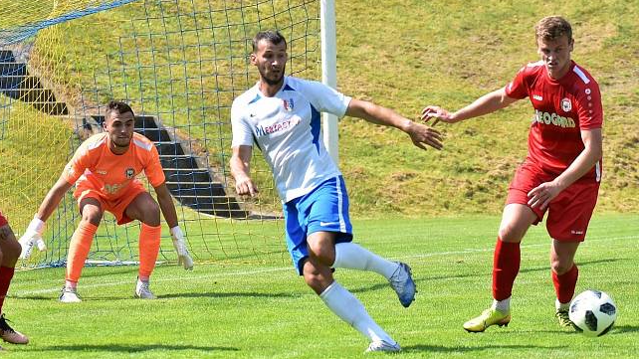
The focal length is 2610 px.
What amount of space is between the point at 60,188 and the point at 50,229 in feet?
39.0

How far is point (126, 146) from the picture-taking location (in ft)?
79.9

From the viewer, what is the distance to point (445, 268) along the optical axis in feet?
94.8

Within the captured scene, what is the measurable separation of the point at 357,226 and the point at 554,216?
32821mm

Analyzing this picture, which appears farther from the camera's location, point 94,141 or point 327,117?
point 327,117

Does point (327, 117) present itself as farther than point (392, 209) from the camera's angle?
No

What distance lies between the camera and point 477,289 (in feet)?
78.4

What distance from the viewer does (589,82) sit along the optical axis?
57.7ft

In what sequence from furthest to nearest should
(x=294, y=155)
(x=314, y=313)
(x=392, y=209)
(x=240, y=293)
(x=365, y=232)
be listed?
1. (x=392, y=209)
2. (x=365, y=232)
3. (x=240, y=293)
4. (x=314, y=313)
5. (x=294, y=155)

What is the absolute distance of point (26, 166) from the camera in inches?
1396

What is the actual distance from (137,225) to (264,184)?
40.9 ft

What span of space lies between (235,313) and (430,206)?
129 ft

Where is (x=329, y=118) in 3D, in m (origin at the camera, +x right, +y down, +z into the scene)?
(0.12, -0.68, 29.37)

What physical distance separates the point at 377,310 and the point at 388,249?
50.4ft

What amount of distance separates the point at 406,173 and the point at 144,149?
38872 mm

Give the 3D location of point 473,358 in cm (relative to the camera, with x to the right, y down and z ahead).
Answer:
(91, 106, 1548)

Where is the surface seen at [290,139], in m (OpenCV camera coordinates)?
(-0.19, -0.25, 16.64)

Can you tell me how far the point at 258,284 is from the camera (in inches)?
1018

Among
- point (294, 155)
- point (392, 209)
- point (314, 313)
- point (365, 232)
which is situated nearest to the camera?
point (294, 155)

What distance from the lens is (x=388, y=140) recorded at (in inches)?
2669

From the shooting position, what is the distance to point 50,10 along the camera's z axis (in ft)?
111

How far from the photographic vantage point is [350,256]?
16408 mm
